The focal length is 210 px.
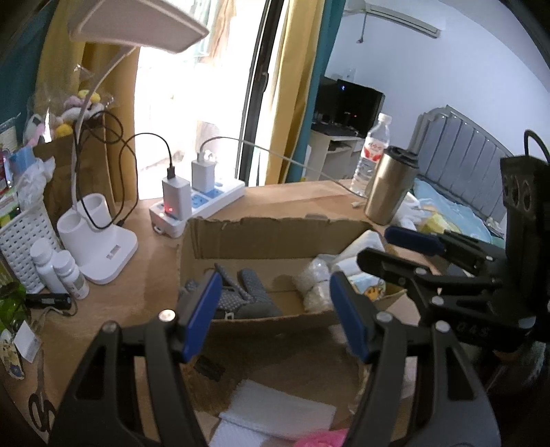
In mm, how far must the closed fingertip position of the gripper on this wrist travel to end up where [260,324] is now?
62

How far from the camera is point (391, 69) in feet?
4.552

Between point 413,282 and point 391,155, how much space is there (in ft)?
1.083

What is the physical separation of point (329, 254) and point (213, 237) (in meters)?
0.171

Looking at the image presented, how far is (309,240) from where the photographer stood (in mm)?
288

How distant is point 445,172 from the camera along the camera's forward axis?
1565 mm

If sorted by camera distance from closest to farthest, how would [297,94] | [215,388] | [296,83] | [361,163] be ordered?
1. [215,388]
2. [361,163]
3. [296,83]
4. [297,94]

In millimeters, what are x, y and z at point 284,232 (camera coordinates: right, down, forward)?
(14, 13, 271)

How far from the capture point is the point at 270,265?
28.4 centimetres

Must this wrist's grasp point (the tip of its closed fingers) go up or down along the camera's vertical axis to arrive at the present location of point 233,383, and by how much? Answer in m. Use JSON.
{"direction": "down", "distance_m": 0.103}

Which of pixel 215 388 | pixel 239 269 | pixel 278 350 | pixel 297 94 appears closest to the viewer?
pixel 215 388

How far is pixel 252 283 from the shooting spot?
248mm

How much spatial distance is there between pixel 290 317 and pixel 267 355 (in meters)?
0.069

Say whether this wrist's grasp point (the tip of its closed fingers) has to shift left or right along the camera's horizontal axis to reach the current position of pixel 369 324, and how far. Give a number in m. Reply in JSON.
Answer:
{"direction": "right", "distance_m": 0.039}

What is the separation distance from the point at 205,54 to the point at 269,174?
101.5 cm

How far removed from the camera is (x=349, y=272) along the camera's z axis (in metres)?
0.236

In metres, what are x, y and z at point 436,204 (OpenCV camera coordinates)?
(1.200, -0.130, 1.208)

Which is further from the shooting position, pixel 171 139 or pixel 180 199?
pixel 171 139

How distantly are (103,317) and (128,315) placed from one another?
1.41 inches

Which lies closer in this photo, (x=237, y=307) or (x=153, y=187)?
(x=237, y=307)

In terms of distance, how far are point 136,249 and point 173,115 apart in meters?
1.639

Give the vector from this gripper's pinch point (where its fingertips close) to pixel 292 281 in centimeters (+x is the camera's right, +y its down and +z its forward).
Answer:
(2.5, 4.1, 13.4)

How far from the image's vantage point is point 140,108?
141.9 centimetres

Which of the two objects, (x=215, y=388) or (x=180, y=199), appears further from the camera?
(x=180, y=199)

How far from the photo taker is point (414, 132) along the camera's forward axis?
159.0 cm

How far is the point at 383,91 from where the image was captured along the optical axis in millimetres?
1541

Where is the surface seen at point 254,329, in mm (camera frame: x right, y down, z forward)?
(-17, 98, 175)
